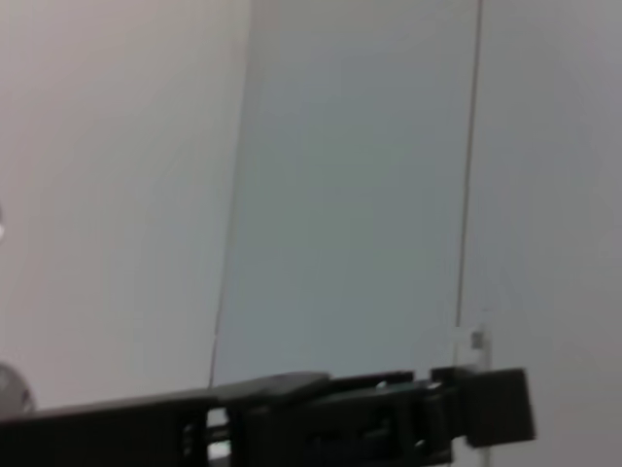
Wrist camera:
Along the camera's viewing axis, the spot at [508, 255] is 45.5 cm out.
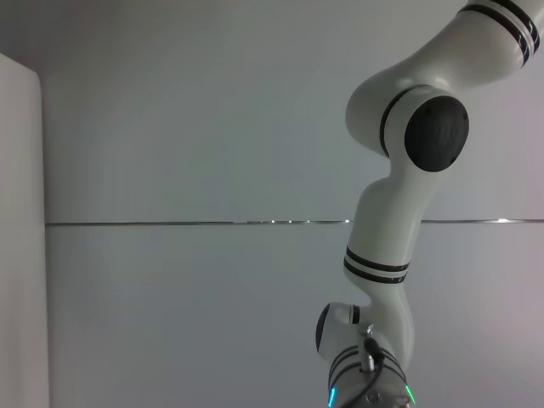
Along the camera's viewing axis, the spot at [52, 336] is 75.0 cm out.
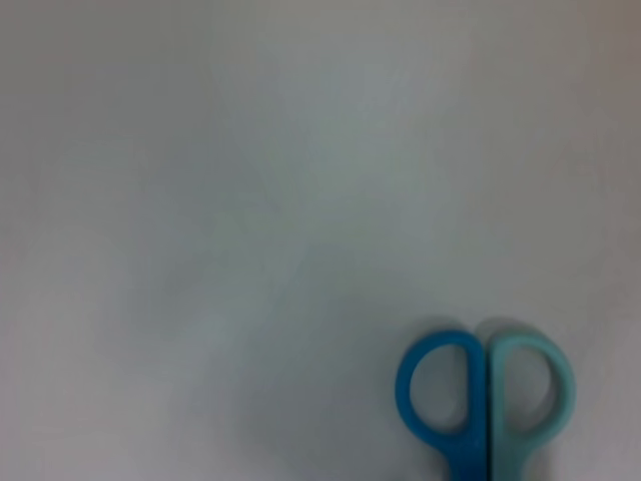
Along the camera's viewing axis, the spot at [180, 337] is 18.3 cm out.
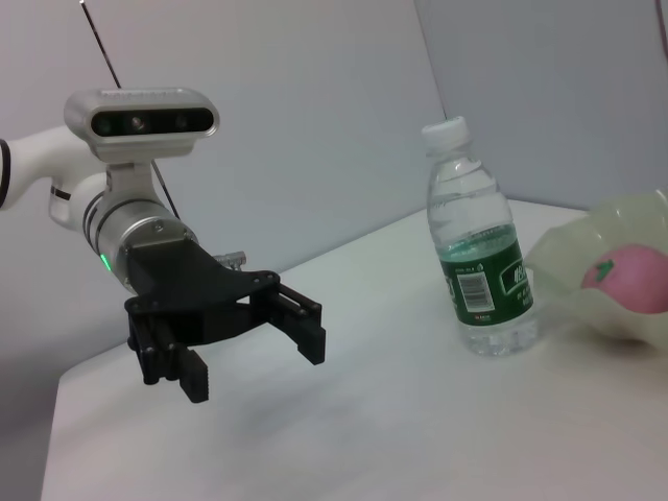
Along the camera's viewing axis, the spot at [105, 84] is 75.1 cm out.
